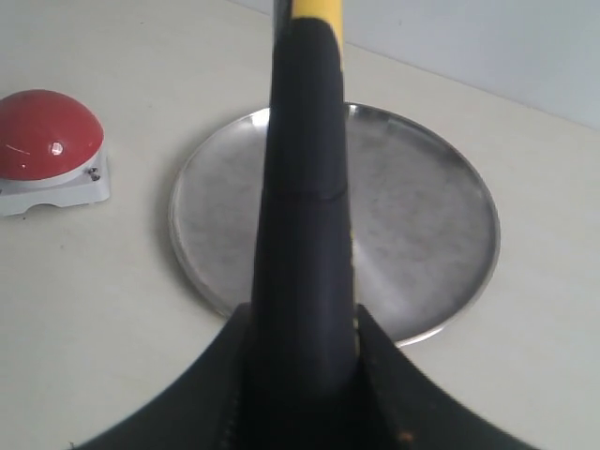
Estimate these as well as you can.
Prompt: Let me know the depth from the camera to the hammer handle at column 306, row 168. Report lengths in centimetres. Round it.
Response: About 9 cm.

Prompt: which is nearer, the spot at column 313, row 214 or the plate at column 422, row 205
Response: It looks like the spot at column 313, row 214 is nearer.

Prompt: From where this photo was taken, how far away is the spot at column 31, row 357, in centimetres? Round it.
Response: It's about 30 cm away.

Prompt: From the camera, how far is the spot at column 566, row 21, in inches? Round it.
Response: 16 in from the camera.

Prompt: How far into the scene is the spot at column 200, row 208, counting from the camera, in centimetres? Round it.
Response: Estimated at 37 cm.

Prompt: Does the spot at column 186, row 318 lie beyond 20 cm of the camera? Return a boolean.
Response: True

